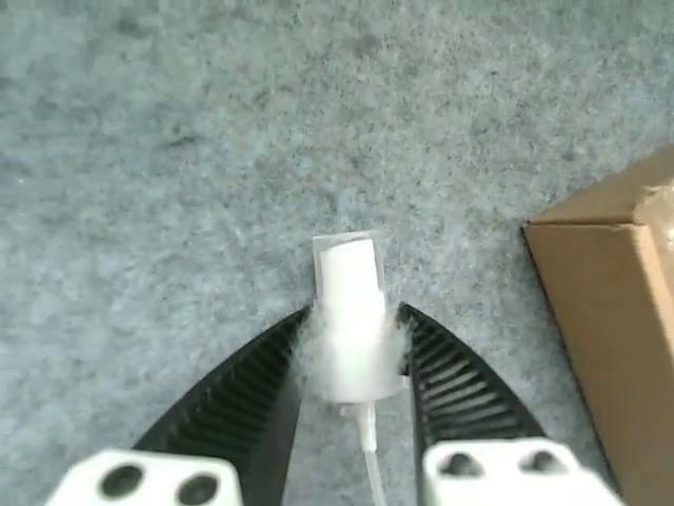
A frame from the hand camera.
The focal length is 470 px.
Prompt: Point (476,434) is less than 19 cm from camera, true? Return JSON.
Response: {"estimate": true}

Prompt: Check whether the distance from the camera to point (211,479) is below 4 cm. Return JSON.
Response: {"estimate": false}

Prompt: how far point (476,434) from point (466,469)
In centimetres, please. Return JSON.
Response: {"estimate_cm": 1.1}

